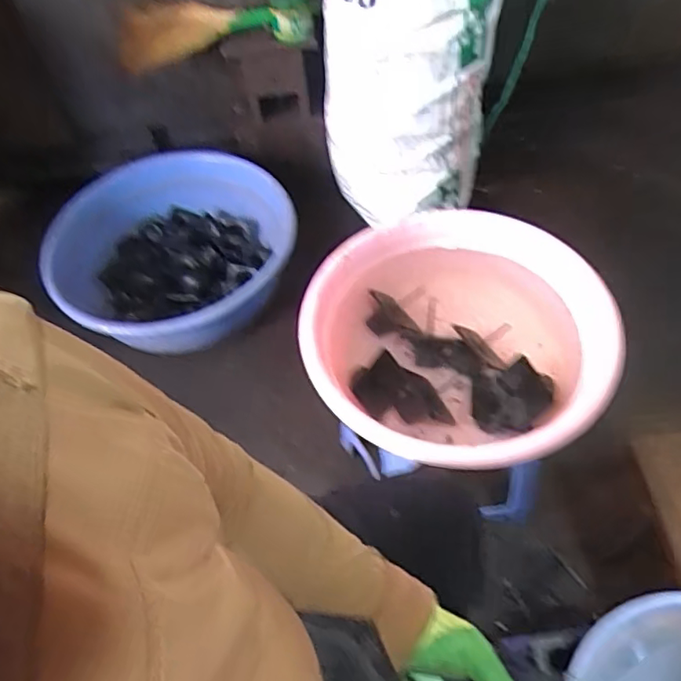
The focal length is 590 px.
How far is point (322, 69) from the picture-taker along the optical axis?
147.8cm

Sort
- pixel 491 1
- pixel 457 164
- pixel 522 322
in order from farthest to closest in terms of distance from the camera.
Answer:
pixel 457 164, pixel 491 1, pixel 522 322

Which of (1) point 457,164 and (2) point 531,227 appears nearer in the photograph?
(2) point 531,227

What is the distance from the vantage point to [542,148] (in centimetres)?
169.0

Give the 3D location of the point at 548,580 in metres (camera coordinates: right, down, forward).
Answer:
(0.397, 0.458, 1.125)

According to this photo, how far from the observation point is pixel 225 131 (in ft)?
5.956

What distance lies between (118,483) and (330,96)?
145.0 cm

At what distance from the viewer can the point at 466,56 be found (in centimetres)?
130.1

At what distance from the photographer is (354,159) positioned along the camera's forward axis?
5.208 feet

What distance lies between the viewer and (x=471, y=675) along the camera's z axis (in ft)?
1.617

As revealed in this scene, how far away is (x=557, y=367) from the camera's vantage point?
2.875 feet

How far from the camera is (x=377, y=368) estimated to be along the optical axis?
0.877 metres

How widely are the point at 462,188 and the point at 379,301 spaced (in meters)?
0.790

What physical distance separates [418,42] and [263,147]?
2.197ft

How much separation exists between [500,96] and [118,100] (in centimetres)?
116.0

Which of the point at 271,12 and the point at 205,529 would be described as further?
the point at 271,12

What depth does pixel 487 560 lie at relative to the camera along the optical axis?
1.199m

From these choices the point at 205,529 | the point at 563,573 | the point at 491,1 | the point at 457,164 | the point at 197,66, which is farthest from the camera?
the point at 197,66

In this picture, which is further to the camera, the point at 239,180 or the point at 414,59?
the point at 239,180

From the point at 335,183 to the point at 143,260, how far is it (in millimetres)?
596

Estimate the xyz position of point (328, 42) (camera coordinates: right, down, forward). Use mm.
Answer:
(-29, -707, 1402)

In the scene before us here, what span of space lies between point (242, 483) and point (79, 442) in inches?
9.48

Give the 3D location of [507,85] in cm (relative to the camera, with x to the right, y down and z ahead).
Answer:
(38.5, -59.0, 136.5)
